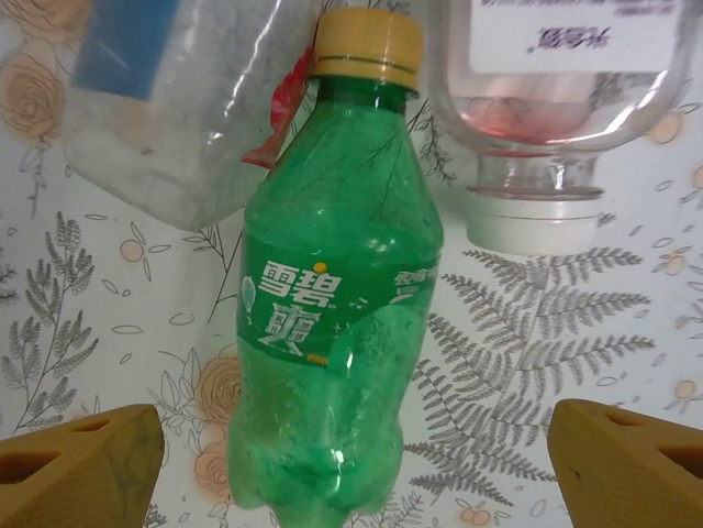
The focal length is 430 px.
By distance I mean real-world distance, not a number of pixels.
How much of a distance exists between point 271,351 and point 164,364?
0.09m

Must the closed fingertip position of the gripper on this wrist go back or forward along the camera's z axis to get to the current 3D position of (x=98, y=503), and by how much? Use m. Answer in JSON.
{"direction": "back", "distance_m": 0.021}

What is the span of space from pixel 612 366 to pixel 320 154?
6.00 inches

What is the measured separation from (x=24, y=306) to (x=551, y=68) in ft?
0.70

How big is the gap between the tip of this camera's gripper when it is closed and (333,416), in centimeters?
3.3

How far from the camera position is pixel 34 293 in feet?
0.59

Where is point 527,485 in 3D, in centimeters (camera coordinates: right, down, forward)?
(8.3, 10.1, 19.6)

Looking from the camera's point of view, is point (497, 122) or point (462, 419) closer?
point (497, 122)

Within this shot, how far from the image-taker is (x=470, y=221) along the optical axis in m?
0.14

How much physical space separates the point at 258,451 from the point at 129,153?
0.09m

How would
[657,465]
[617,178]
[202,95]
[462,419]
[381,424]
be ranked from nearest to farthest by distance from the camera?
[657,465] < [202,95] < [381,424] < [617,178] < [462,419]

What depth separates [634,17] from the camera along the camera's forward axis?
10.8 centimetres

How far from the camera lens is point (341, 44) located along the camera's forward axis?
11.1 centimetres

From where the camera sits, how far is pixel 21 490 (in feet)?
0.20

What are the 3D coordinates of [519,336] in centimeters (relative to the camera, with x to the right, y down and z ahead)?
(7.1, 2.9, 17.7)

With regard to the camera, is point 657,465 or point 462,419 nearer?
point 657,465

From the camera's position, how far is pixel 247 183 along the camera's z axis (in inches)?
5.17

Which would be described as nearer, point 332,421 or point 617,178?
point 332,421

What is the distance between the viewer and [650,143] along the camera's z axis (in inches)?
6.10

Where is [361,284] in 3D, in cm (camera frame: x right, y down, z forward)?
(0.4, 0.5, 10.9)

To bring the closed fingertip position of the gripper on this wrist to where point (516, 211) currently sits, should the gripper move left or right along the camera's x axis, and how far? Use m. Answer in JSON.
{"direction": "right", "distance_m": 0.047}

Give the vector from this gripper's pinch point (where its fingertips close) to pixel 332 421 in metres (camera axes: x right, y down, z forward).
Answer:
(-0.006, 0.011, 0.032)

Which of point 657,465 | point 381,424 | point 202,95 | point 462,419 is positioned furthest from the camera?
point 462,419

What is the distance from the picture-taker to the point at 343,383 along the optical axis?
11.9 cm

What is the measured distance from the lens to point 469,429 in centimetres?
18.9

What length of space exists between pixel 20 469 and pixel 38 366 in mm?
141
